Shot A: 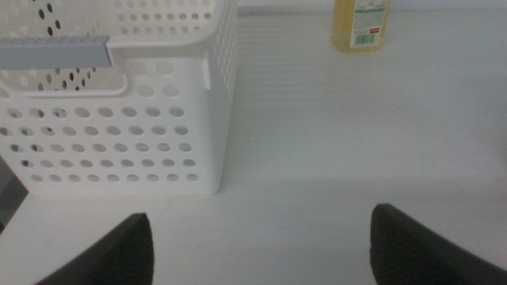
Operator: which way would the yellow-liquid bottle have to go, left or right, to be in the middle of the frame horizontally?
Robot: Left.
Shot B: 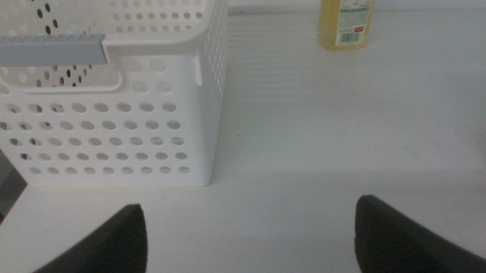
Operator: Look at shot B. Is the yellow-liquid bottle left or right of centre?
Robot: Right.
